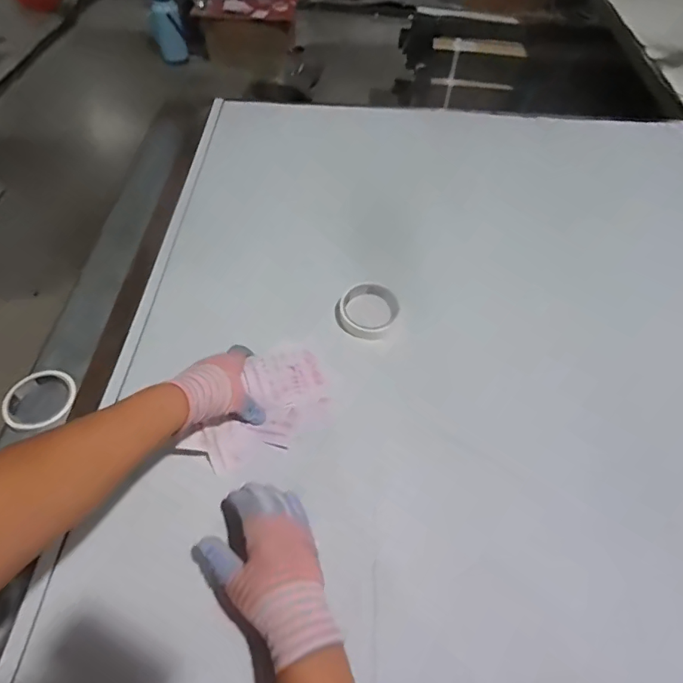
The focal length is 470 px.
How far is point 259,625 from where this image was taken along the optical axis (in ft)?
1.285

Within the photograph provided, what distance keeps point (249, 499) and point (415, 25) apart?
2.414 m

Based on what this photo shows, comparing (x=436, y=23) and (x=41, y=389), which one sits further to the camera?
(x=436, y=23)

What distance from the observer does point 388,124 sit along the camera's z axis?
1010mm

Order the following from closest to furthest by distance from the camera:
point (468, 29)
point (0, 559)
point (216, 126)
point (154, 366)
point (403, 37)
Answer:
point (0, 559), point (154, 366), point (216, 126), point (468, 29), point (403, 37)

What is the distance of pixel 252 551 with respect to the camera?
42.0 centimetres

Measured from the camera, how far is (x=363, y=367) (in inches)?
25.88

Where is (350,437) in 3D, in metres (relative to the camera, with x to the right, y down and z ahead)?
(0.012, 0.129, 0.637)

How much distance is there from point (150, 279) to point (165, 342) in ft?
0.359

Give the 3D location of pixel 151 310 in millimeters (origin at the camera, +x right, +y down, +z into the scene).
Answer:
(-272, -44, 677)

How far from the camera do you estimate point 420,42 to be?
7.366ft

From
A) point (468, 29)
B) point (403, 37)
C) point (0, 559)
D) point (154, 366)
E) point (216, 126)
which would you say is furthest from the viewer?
point (403, 37)

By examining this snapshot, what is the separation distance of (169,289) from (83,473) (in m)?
0.404

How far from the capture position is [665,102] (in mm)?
1299

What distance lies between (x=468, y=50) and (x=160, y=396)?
7.086 feet

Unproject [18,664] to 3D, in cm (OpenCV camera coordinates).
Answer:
(-29.4, 29.4, 43.0)

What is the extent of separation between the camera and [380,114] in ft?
3.294

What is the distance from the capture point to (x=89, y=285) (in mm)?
803

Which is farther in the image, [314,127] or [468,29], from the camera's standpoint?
[468,29]

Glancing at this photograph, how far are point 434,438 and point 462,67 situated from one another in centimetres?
200.6

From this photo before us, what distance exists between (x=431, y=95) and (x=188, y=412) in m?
2.185

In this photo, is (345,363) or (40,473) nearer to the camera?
(40,473)

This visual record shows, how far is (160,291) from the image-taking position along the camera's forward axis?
2.310 feet
